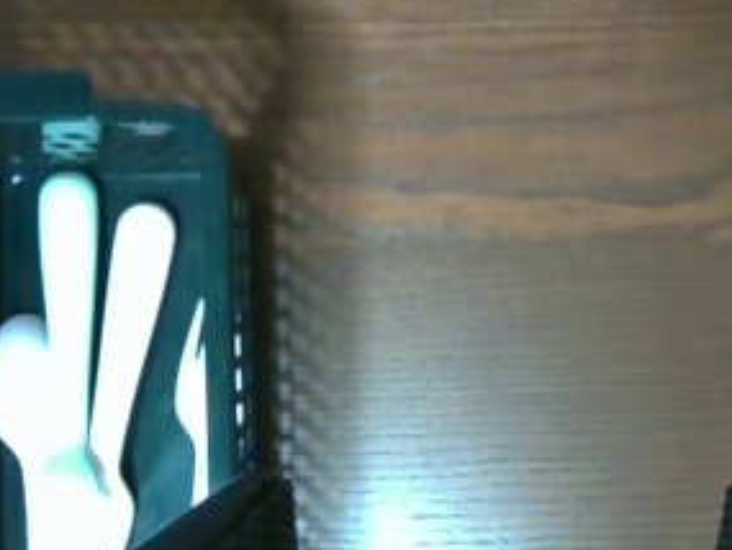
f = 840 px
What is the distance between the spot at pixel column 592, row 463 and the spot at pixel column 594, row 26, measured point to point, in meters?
The distance is about 0.175 meters.
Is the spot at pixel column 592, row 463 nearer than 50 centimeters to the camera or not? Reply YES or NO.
YES
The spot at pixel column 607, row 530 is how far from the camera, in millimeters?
About 329 millimeters.
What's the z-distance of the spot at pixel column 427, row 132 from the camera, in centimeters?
The spot at pixel column 427, row 132 sits about 33.1 centimeters away.
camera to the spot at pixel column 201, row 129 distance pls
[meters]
0.257 meters.
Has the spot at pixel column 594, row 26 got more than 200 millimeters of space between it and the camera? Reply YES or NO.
YES
